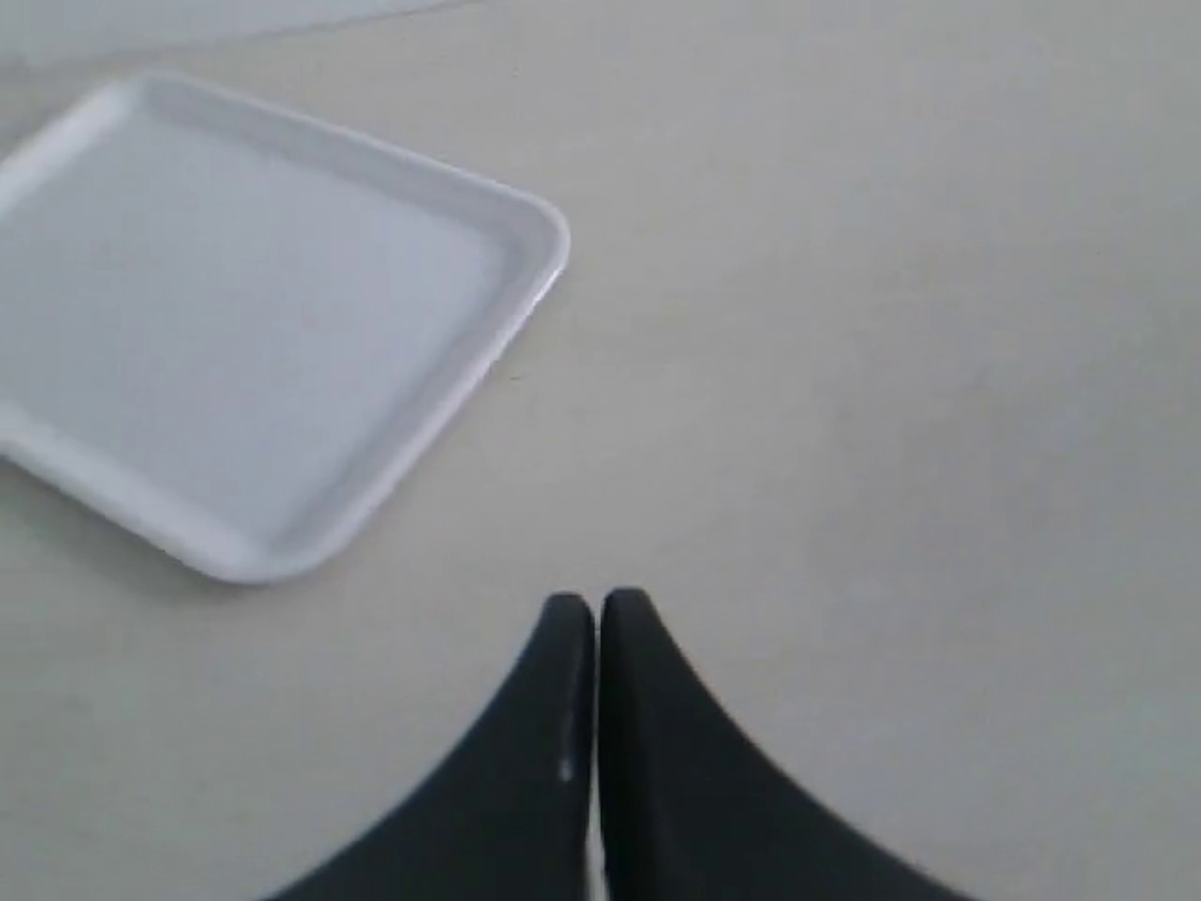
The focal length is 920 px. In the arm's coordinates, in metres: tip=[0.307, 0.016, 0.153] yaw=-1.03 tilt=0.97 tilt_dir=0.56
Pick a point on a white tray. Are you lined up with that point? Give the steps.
White tray: pixel (256, 299)
Where the gripper would land, going straight down: (588, 877)
Offset right in the image: about -0.141 m
Offset up in the image: about 0.214 m
Image right, in the arm's axes = (cos(yaw), sin(yaw)) = (cos(-1.03), sin(-1.03)) = (0.515, -0.857)
Image up, in the arm's axes = (-sin(yaw), cos(yaw)) = (0.857, 0.515)
Move = offset right * image right + offset up * image up = -0.141 * (0.515, -0.857) + 0.214 * (0.857, 0.515) = (0.111, 0.231) m
New position = tip + move = (0.307, 0.016) + (0.111, 0.231) = (0.418, 0.247) m
Distance to move = sqrt(0.111^2 + 0.231^2) = 0.256 m
Lined up (within 0.02 m)? 0.256 >= 0.02, so no
